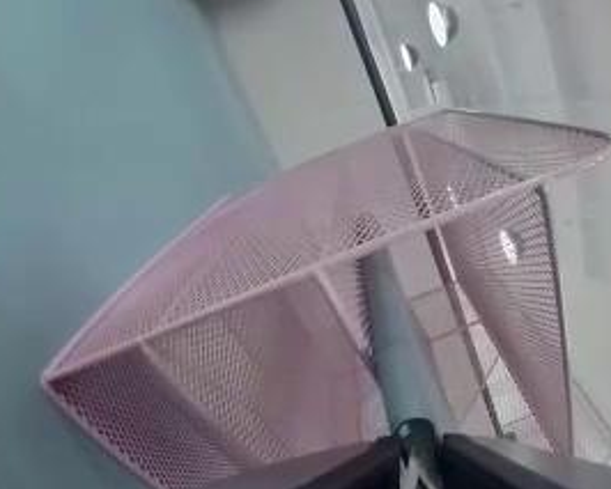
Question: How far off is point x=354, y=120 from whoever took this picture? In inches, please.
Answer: 24.7 inches

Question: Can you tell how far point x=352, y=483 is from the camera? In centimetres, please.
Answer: 7.7 centimetres

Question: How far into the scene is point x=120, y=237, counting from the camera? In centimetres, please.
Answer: 25.5 centimetres

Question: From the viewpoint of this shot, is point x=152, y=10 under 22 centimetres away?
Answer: No

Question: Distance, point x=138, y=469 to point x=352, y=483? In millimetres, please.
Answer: 168 millimetres

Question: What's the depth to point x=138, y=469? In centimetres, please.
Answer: 18.2 centimetres

